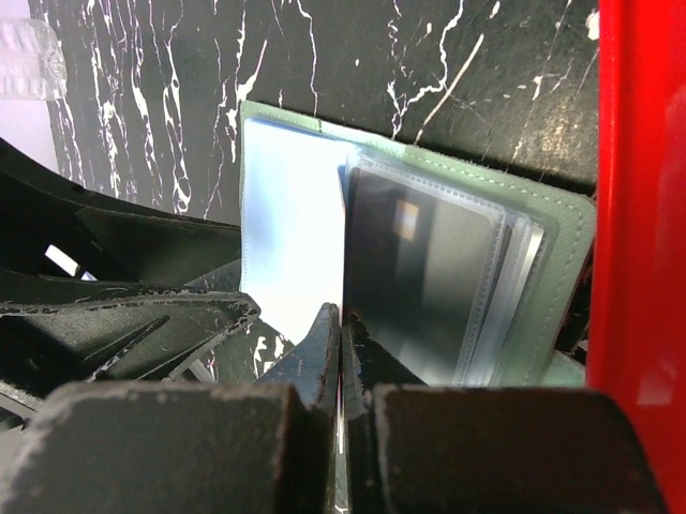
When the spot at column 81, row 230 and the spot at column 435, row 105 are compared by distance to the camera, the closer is the spot at column 435, row 105.
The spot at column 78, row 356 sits 159 mm from the camera.
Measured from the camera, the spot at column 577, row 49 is 94 mm away.
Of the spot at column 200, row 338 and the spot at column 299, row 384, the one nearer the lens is the spot at column 299, row 384.
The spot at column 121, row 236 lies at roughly 196 mm from the camera.
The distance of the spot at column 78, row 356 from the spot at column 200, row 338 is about 45 mm.
